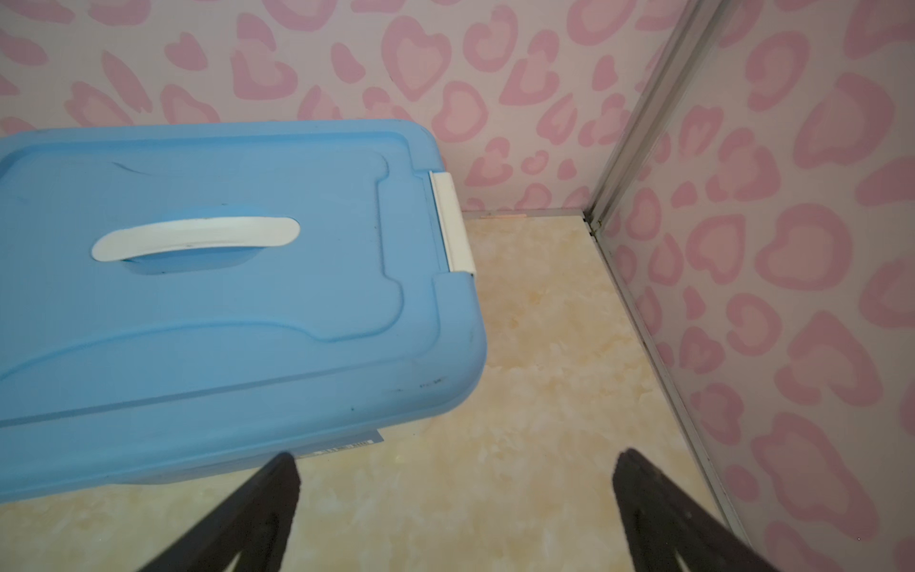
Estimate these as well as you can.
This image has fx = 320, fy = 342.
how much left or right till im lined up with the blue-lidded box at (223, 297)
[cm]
About 12.8cm to the left.
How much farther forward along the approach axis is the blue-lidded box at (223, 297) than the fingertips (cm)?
Looks like 9.7cm.
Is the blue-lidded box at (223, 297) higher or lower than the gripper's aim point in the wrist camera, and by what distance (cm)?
Jog 0.2cm up.
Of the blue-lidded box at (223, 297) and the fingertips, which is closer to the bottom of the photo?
The fingertips are nearer the bottom of the photo than the blue-lidded box at (223, 297).
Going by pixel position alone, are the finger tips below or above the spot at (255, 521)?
In the image, the finger tips are above the spot at (255, 521).
